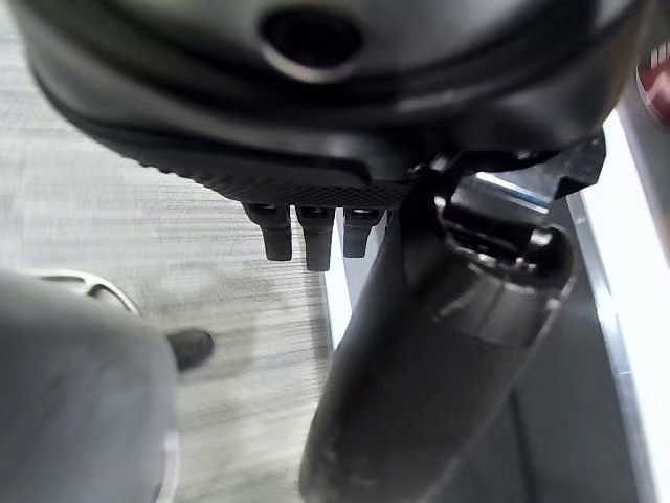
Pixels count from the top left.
| depth reading for the point at (124, 209) | 54.8 cm |
| sensor-to-point at (254, 173) distance | 6.8 cm |
| camera-nearest of the point at (532, 267) and the point at (250, 469) | the point at (532, 267) |
| the point at (420, 303) observed depth | 7.7 cm |
| the point at (449, 170) observed depth | 7.0 cm |
